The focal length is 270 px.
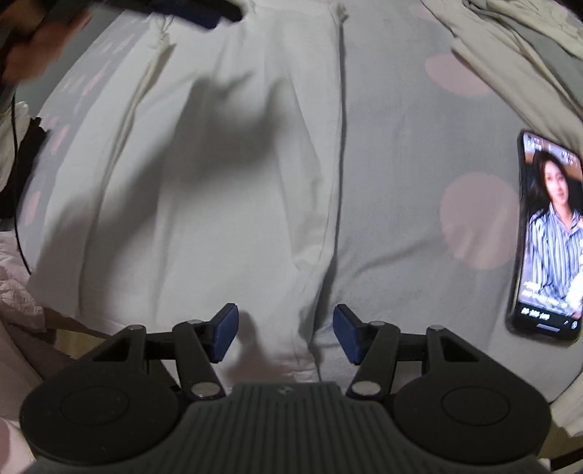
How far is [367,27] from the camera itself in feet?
0.803

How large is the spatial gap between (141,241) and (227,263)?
94 millimetres

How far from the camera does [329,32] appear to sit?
0.834 feet

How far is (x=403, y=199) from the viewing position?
17.6 centimetres

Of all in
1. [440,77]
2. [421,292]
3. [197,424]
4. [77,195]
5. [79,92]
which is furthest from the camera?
[79,92]

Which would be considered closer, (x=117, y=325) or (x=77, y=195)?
(x=117, y=325)

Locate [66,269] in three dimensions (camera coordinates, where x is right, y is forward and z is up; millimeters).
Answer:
(-252, 236, -27)

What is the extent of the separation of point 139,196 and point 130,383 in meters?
0.231

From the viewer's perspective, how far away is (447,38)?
21.1cm

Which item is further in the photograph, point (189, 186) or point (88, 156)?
point (88, 156)

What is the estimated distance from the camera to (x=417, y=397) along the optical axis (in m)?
0.051

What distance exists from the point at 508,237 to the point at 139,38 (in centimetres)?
76.8

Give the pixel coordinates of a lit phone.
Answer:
[548, 237]

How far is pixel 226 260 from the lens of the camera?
0.194 meters

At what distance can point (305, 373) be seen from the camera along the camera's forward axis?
0.158 meters

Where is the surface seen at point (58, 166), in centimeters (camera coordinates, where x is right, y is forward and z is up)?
(-40.6, 34.3, 14.1)

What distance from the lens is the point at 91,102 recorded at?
0.379 m

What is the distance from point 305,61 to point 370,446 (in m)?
0.310
